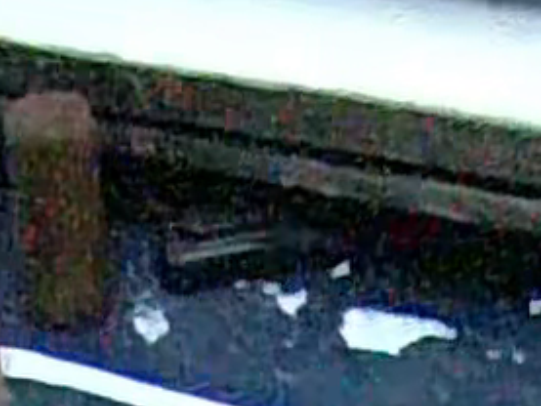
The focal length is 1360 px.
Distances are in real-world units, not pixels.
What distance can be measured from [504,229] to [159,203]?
0.546 ft

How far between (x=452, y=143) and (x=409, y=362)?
0.11 meters

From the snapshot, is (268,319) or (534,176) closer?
(534,176)

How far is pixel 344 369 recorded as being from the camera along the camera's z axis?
0.64 m

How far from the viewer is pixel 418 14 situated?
73.7 centimetres

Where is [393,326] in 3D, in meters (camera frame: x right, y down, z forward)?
(0.058, 0.059, 0.645)

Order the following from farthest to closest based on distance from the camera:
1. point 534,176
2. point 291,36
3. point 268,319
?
point 291,36
point 268,319
point 534,176

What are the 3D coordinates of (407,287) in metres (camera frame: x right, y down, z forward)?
(0.065, 0.040, 0.644)

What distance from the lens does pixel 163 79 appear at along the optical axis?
2.098ft

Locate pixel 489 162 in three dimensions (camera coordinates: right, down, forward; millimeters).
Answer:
(97, -18, 603)

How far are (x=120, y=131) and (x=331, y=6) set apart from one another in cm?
16.3

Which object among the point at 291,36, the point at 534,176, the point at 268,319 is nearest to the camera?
the point at 534,176

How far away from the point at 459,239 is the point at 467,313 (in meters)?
0.04

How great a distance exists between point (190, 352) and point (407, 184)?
0.13 m

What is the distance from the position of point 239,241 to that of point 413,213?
0.290ft

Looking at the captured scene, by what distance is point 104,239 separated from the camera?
25.88 inches

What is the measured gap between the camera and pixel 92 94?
63.8 cm

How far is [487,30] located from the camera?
0.73 metres

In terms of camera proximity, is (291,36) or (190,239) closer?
(190,239)

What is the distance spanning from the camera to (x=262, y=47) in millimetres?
789

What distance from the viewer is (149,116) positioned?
0.64 metres

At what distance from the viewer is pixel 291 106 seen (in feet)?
2.04
